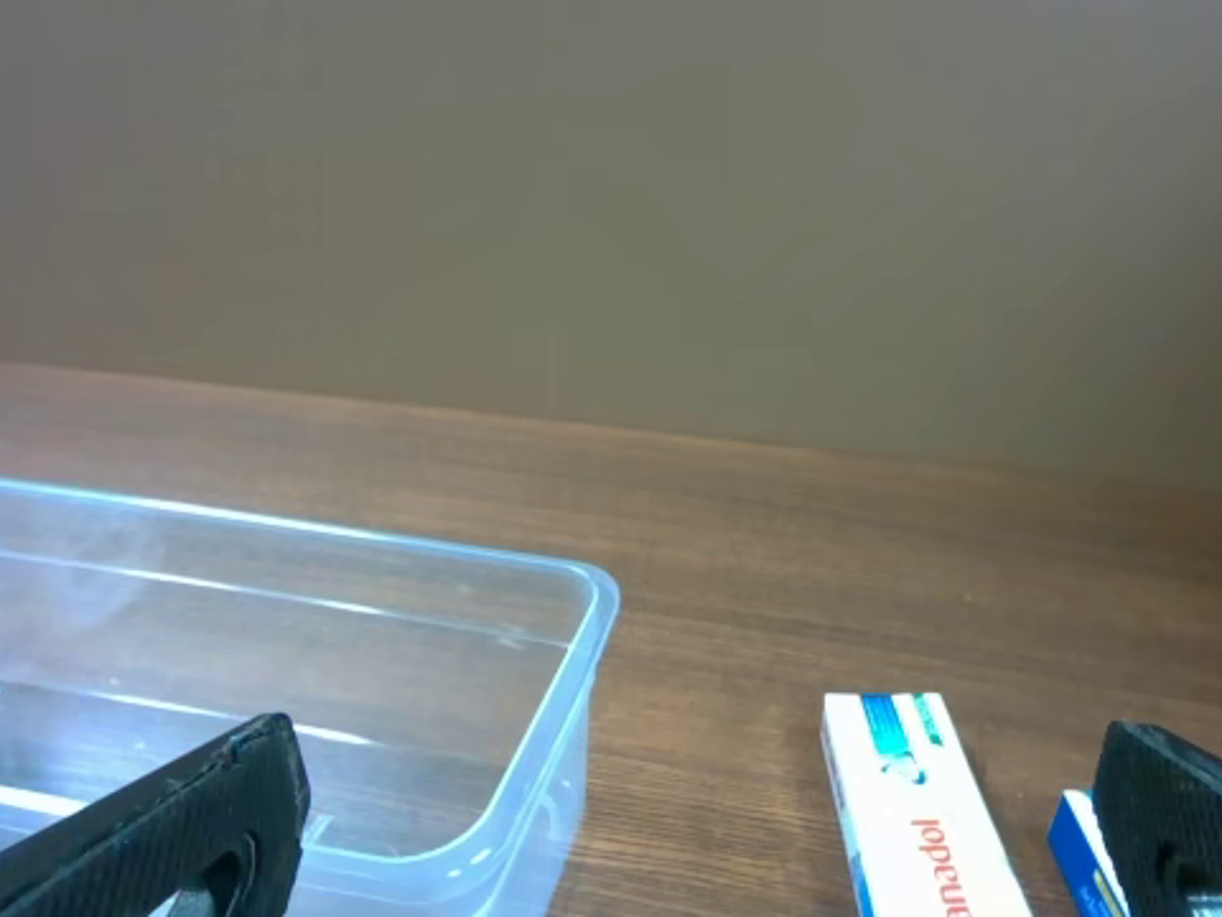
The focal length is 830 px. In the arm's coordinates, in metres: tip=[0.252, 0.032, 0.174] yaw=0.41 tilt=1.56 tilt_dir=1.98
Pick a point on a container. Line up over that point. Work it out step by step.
Container: at (138, 620)
Going straight down, the gripper lands: below the image
Gap right in the image ≈ -0.228 m
Gap up in the image ≈ 0.196 m
Image right, in the arm's axes = (cos(yaw), sin(yaw)) = (cos(0.41), sin(0.41)) = (0.917, 0.399)
Image up, in the arm's axes = (-sin(yaw), cos(yaw)) = (-0.399, 0.917)
Move = gap right * image right + gap up * image up = -0.228 * (0.917, 0.399) + 0.196 * (-0.399, 0.917) = (-0.287, 0.089) m
New position = tip + move = (0.252, 0.032) + (-0.287, 0.089) = (-0.035, 0.121) m
Distance to move = sqrt((-0.287)^2 + 0.089^2) = 0.300 m
Lined up before the move (within 0.02 m)? 0.300 >= 0.02, so no
